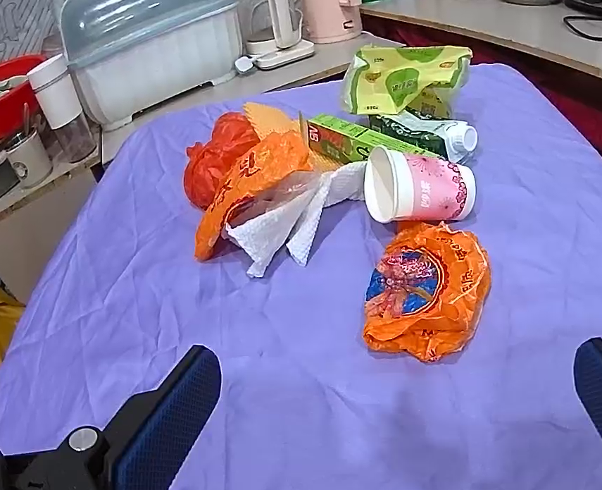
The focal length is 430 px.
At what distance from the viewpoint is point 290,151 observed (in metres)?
0.361

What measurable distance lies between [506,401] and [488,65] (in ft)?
1.948

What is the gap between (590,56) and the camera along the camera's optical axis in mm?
538

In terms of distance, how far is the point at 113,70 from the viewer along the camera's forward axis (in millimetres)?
772

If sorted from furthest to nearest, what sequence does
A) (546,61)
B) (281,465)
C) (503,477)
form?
(546,61) → (281,465) → (503,477)

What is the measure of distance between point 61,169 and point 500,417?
856 millimetres

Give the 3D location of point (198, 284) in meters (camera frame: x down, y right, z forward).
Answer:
(0.037, -0.096, 0.395)

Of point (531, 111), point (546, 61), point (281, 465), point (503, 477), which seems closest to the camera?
point (503, 477)

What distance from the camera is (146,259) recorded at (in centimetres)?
44.2

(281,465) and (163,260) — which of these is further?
(163,260)

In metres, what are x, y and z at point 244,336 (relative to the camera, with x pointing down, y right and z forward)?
(0.072, -0.046, 0.340)

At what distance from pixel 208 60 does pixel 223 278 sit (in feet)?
2.101

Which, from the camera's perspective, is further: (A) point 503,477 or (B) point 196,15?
(B) point 196,15

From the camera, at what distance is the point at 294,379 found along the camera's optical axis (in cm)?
30.1

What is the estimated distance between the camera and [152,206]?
20.33 inches

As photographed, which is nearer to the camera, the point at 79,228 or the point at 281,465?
the point at 281,465

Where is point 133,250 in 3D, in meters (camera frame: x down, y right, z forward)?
(0.008, -0.188, 0.459)

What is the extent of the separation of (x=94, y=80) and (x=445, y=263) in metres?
0.777

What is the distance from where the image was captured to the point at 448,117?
472 millimetres

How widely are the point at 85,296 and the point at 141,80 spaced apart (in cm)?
56.3

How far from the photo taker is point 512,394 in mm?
249

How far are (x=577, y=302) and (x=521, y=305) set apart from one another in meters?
0.047

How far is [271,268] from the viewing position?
0.388 m
